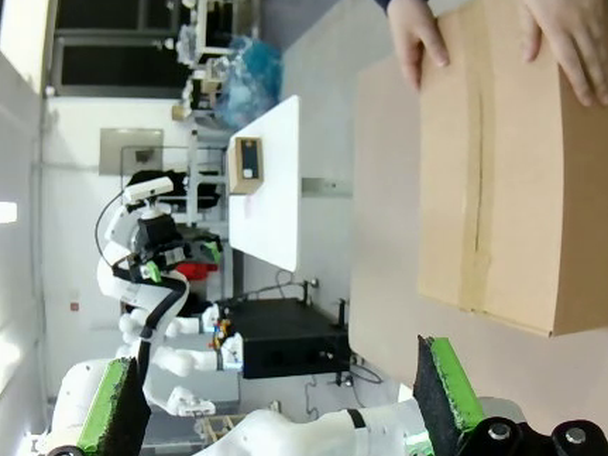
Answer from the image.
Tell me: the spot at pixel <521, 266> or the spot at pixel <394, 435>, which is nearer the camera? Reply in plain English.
Comparing how far the spot at pixel <521, 266> and the spot at pixel <394, 435> are from the camera, the nearer is the spot at pixel <521, 266>.

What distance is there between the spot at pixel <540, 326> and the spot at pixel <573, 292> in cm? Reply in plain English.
The straight-line distance between the spot at pixel <540, 326> and the spot at pixel <573, 292> is 4.7 centimeters.

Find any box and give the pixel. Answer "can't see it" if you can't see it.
<525, 161>

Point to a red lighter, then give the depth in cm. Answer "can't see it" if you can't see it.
can't see it

